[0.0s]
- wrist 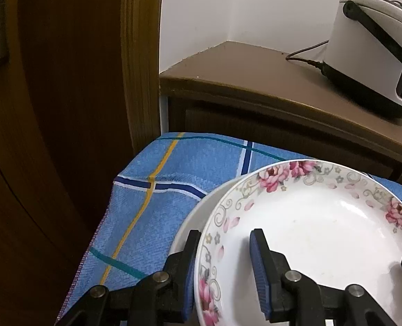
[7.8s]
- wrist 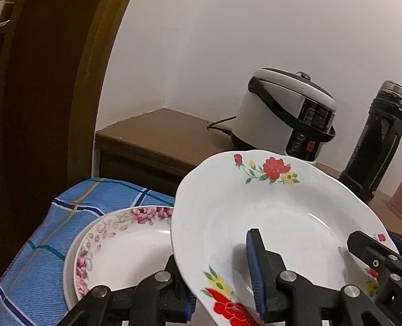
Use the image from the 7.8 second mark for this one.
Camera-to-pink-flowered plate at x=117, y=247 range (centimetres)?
17.6
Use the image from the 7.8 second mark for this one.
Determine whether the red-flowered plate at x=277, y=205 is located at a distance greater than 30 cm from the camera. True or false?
False.
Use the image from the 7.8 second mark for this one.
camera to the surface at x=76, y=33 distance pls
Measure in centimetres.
21.0
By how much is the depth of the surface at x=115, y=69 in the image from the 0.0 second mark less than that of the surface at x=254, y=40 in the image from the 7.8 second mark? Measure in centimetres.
42.4
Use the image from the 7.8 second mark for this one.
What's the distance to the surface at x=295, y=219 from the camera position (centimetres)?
15.3
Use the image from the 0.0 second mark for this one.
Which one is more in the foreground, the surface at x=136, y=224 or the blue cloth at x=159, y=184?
surface at x=136, y=224
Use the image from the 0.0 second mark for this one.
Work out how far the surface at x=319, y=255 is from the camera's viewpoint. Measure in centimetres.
11.6
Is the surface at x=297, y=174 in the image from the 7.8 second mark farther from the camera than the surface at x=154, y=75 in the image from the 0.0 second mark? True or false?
False.
